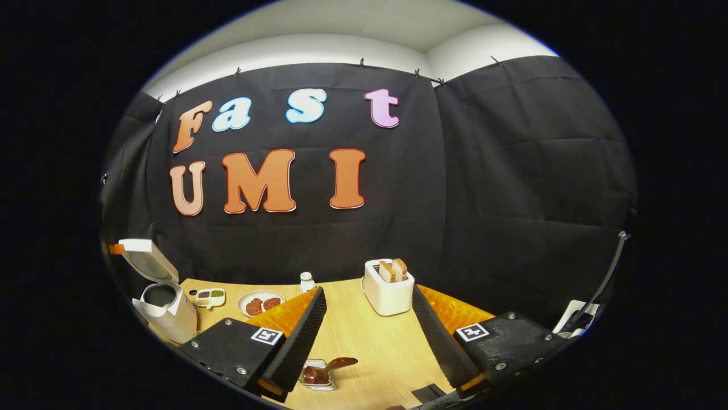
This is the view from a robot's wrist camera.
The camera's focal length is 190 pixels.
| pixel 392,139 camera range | 81.9 cm |
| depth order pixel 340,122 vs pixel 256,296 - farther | pixel 340,122 |
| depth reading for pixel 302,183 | 75.1 cm |
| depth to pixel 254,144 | 67.8 cm |
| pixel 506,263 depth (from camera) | 53.5 cm |
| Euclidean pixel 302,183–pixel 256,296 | 60.1 cm |
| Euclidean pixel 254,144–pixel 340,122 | 42.4 cm |
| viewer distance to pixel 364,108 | 77.2 cm |
